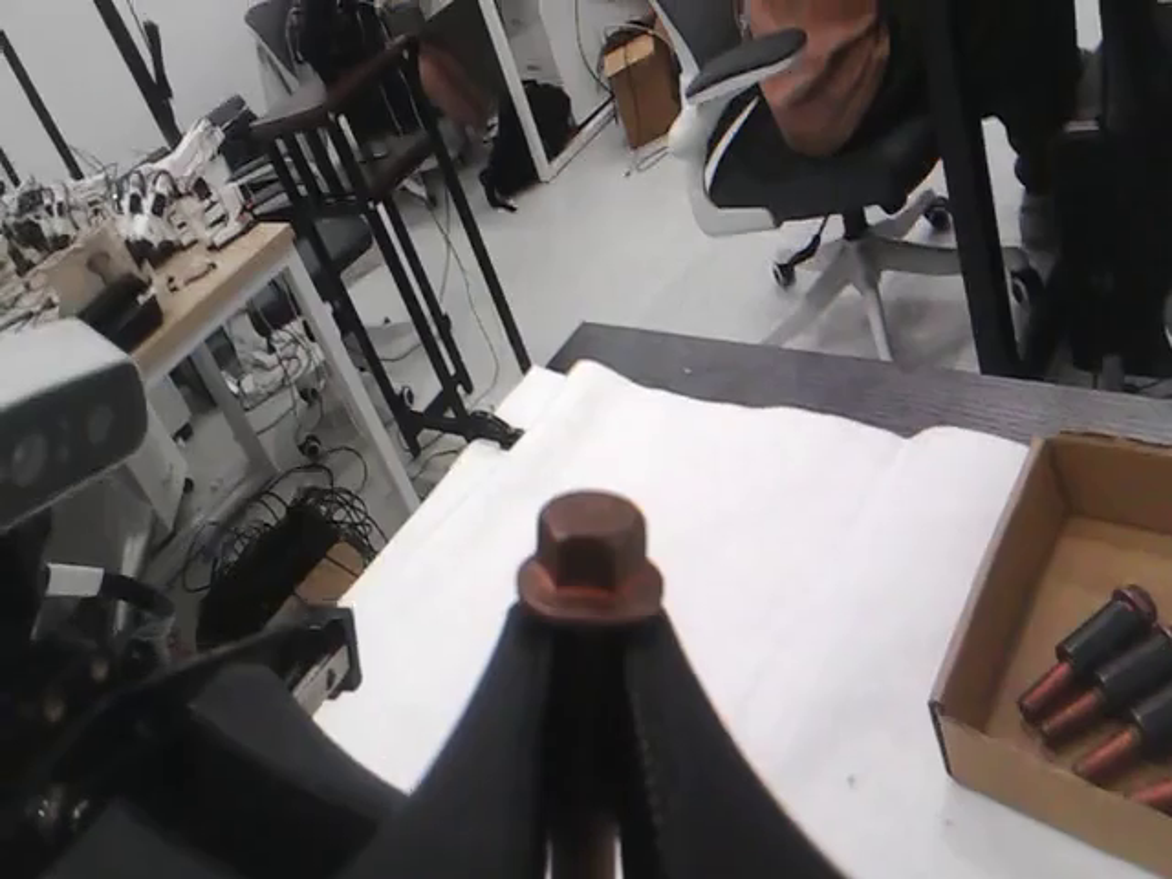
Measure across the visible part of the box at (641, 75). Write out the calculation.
True size ≈ 35.4 cm
Endpoints: (629, 40), (662, 135)
Size in pixels = sqrt((662 - 629)^2 + (135 - 40)^2) = 101 px
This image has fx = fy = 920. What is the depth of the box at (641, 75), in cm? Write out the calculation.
Distance from the camera = focal length * true size / size in pixels = 920 * 35.4 / 101 = 322.5 cm
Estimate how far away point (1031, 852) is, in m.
0.35
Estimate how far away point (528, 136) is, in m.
3.45
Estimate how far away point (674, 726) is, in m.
0.09
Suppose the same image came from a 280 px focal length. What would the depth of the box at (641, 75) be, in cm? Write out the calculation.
Distance from the camera = focal length * true size / size in pixels = 280 * 35.4 / 101 = 98.1 cm
